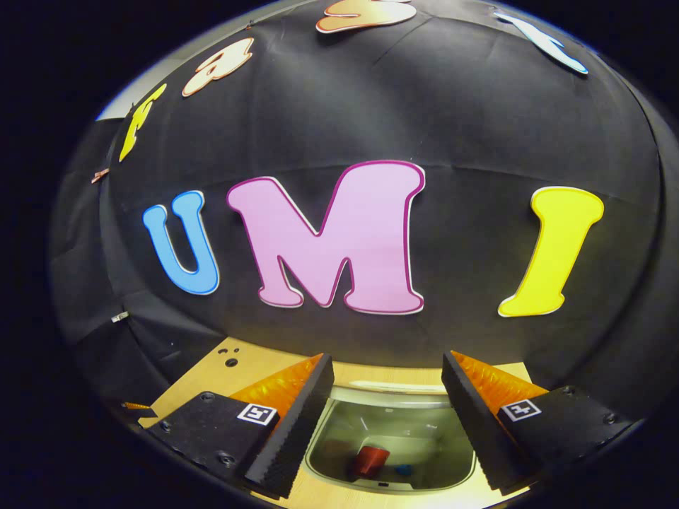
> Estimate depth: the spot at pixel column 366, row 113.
approximately 10.4 in
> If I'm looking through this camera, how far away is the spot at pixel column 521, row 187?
approximately 9.3 in
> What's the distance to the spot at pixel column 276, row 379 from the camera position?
approximately 4.1 in
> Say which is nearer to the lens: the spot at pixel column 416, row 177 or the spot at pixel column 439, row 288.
the spot at pixel column 416, row 177
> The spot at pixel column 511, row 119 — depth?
approximately 7.7 in
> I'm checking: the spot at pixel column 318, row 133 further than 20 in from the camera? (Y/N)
N
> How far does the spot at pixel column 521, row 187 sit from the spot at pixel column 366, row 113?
approximately 10.2 in
